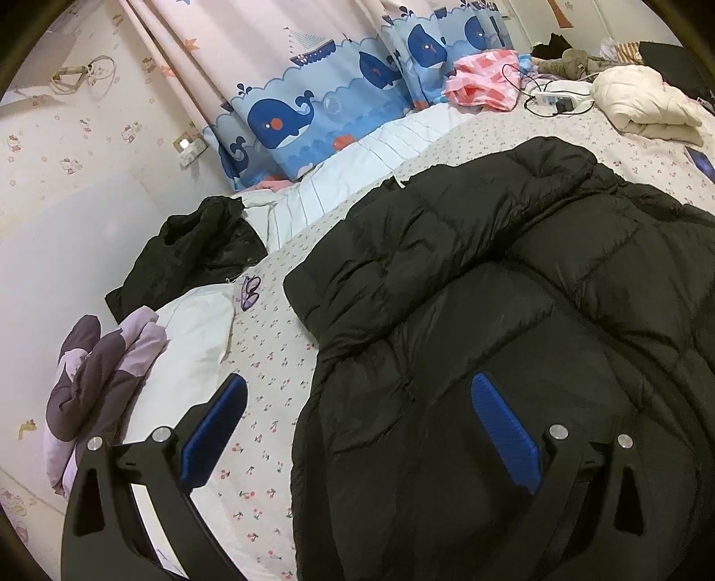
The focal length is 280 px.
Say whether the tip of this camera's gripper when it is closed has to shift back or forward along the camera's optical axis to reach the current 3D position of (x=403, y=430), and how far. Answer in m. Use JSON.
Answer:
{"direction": "forward", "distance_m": 0.057}

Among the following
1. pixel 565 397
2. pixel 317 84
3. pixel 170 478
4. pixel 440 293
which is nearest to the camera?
pixel 170 478

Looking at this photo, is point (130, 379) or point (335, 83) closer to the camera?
point (130, 379)

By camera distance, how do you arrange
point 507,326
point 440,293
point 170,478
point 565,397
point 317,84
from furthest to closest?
point 317,84 > point 440,293 > point 507,326 > point 565,397 > point 170,478

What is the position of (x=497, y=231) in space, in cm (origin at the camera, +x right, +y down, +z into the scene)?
(14.8, -7.4, 26.3)

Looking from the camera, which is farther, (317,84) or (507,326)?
(317,84)

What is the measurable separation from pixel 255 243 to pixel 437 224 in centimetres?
64.0

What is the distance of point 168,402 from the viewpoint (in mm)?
324

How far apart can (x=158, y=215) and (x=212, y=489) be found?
1.330 metres

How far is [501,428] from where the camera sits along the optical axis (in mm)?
80

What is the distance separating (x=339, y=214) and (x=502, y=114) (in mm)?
642

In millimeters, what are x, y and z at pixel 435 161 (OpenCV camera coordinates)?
(205, -372, 649)

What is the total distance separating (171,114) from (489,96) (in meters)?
1.317

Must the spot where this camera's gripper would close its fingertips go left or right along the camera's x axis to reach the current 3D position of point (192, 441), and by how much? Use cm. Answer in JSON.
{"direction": "left", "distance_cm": 4.9}

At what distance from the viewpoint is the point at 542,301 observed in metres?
0.201

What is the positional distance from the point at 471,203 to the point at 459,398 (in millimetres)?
228

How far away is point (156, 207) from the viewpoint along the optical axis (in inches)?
41.35

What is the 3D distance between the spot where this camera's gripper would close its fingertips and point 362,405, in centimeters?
10.9

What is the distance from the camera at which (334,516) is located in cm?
15.5

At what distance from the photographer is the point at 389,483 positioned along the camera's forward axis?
0.160 metres

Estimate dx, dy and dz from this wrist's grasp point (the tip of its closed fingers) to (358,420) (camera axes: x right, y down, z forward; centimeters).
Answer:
(0.1, 6.3, 8.4)

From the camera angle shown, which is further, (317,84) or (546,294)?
(317,84)

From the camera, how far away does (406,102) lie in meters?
1.001

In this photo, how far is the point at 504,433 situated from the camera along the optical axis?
0.077m

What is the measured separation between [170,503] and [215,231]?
31.28 inches

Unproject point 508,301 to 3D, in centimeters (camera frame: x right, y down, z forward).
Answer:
(13.3, -0.1, 22.0)

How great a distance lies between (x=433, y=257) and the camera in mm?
274
